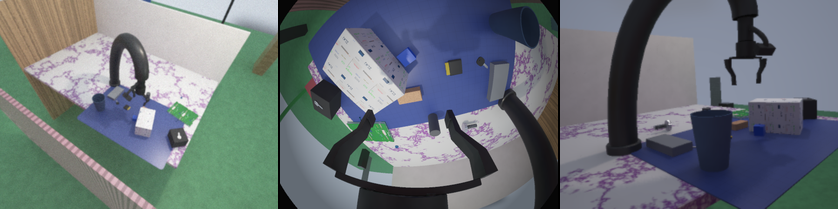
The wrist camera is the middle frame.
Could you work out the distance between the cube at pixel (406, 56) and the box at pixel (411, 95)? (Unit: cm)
9.8 centimetres
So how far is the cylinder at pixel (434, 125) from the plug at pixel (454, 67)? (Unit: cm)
16.2 centimetres
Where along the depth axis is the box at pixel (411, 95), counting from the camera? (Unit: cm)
24.4 centimetres
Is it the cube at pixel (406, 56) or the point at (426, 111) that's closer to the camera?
the cube at pixel (406, 56)
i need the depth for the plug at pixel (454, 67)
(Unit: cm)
20.9 centimetres
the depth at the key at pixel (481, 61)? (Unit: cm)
20.2 centimetres
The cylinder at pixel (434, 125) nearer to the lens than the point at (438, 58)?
no
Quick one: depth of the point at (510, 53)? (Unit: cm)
17.5 centimetres
